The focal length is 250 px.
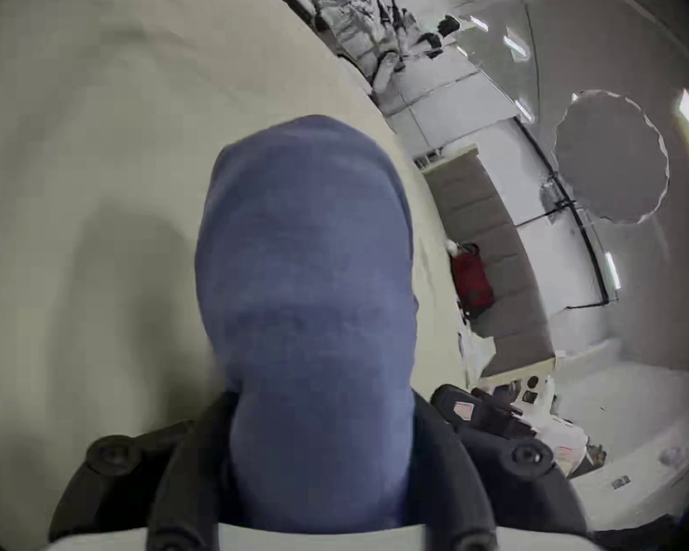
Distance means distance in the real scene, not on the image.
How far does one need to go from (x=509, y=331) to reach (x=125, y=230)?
1189mm

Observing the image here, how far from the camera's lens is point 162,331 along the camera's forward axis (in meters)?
0.081

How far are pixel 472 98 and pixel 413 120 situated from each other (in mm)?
873

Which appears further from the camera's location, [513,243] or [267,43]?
[513,243]

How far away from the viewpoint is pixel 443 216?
120.7 centimetres

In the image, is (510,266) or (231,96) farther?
(510,266)

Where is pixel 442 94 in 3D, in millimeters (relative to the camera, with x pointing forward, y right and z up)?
(2566, 1391, 2392)

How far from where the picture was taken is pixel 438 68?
263.4 centimetres

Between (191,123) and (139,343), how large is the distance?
0.429ft

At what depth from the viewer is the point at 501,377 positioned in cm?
88.1

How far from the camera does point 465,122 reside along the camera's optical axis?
2328 mm

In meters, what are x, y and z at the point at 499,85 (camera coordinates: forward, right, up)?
(5.939, 5.843, 6.600)

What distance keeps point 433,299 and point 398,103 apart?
3.565 meters

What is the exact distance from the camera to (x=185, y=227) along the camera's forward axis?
102 millimetres

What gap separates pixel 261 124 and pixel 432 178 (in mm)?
1333

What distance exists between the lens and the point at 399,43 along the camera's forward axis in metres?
1.523

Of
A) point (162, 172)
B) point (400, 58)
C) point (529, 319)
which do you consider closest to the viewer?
point (162, 172)

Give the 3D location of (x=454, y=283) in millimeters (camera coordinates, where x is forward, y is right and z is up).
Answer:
(926, 438, -39)

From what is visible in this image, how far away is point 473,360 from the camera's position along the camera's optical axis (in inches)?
33.35

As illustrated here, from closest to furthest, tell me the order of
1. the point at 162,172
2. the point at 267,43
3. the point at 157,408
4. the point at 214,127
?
the point at 157,408 < the point at 162,172 < the point at 214,127 < the point at 267,43

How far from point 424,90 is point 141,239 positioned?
3.907 metres

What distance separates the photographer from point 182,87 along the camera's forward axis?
0.108m

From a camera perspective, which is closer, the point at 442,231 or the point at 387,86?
the point at 442,231
